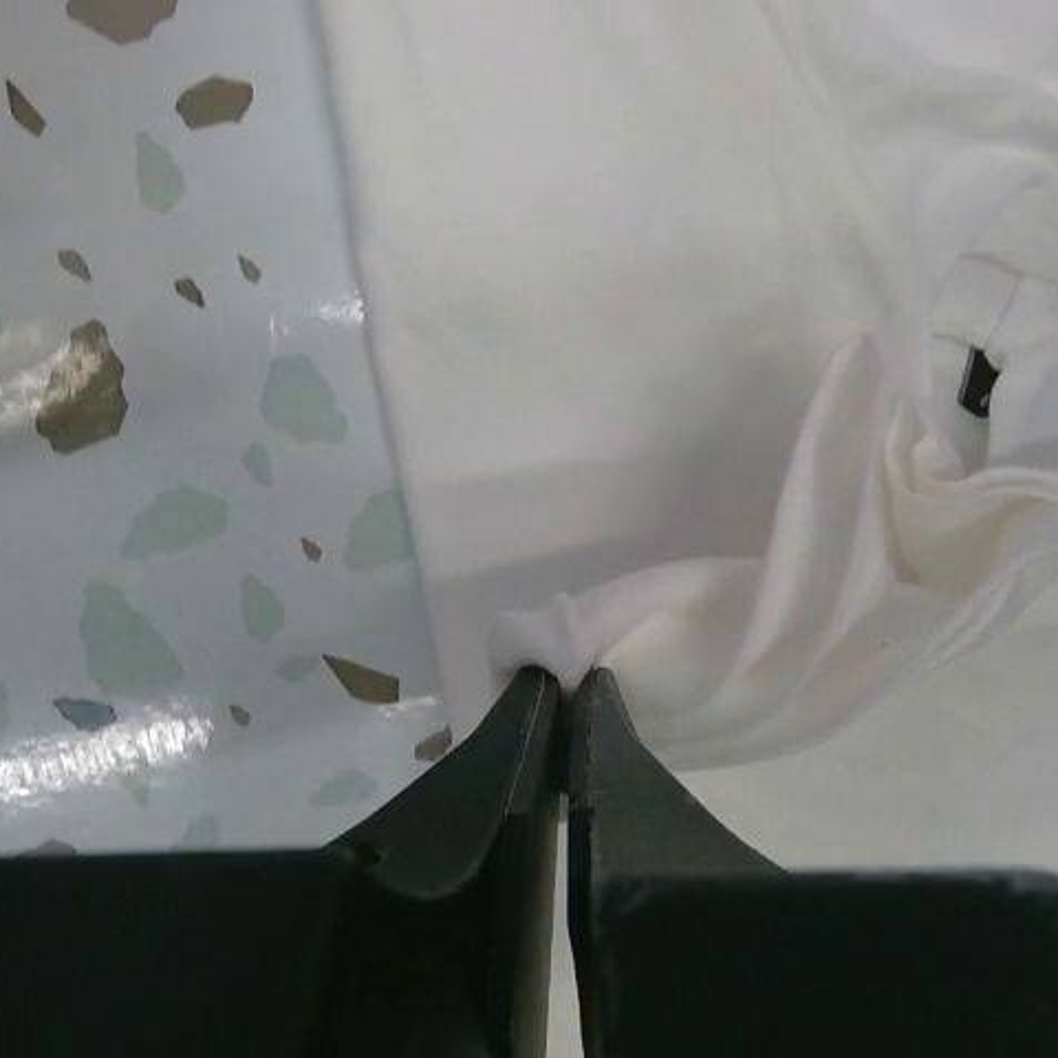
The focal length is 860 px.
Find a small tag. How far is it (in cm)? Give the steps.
Location: (977, 391)
Opposite edges: (971, 413), (986, 357)
Span in pixels = sqrt((986 - 971)**2 + (413 - 357)**2) = 58 px
Actual span ~ 1.4 cm
Depth = focal length * actual span / span in pixels = 860 * 1.4 / 58 = 20.8 cm
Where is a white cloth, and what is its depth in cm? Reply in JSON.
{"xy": [693, 247], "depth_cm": 18.9}
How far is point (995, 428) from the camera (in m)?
0.218
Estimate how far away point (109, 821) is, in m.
0.176
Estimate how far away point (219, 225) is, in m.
0.163
